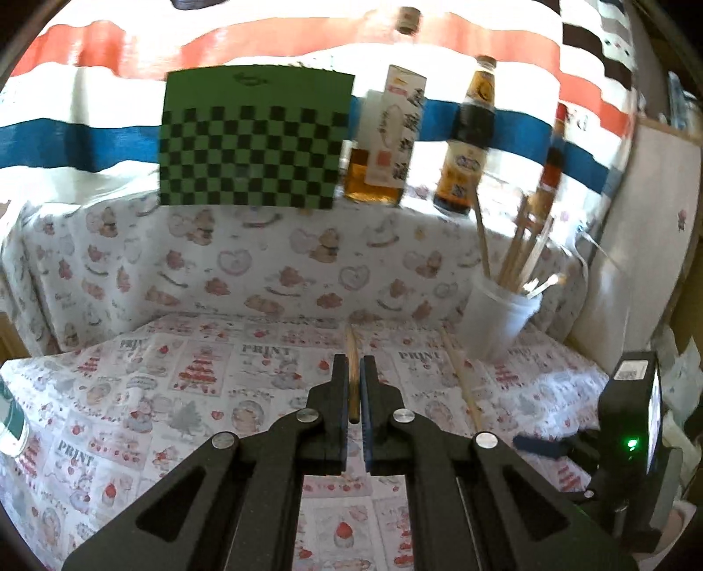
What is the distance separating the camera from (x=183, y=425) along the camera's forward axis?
0.567ft

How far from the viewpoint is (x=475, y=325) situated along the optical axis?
1.016 feet

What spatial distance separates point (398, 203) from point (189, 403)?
304mm

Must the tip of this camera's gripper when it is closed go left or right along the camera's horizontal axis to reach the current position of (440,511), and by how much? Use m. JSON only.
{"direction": "right", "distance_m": 0.018}

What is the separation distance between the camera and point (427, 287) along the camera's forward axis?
1.119ft

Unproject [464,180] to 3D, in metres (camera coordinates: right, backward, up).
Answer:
(0.150, -0.308, 0.147)

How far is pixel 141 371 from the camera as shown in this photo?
204mm

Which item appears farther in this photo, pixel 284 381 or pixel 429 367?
pixel 429 367

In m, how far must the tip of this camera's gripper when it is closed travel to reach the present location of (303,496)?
0.11

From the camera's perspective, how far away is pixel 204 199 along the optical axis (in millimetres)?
212

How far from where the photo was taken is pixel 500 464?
0.160 ft

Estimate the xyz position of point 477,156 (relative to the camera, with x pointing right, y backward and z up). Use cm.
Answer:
(16.5, -28.9, 17.8)

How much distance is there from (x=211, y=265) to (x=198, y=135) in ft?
0.45

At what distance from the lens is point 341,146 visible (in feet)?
0.69

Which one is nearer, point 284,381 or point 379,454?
point 379,454

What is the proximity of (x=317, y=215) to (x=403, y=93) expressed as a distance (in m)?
0.16

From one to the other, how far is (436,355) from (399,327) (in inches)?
2.52

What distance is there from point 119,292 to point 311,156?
11.06 inches

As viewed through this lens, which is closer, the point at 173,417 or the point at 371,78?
the point at 173,417

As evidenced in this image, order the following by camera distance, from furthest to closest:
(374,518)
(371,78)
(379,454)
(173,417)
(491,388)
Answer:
(491,388), (371,78), (173,417), (374,518), (379,454)

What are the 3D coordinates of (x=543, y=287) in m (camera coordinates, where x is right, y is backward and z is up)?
(0.248, -0.282, 0.008)

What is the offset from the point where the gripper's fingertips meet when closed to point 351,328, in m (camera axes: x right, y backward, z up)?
(0.002, -0.201, -0.009)

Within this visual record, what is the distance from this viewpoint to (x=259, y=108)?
0.18 metres

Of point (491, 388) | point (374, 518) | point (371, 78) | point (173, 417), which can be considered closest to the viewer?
point (374, 518)

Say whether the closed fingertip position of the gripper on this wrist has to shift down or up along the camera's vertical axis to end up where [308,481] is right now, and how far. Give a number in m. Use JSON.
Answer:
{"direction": "down", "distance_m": 0.102}

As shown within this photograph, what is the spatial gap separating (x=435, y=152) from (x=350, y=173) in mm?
144

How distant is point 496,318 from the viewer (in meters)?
0.28
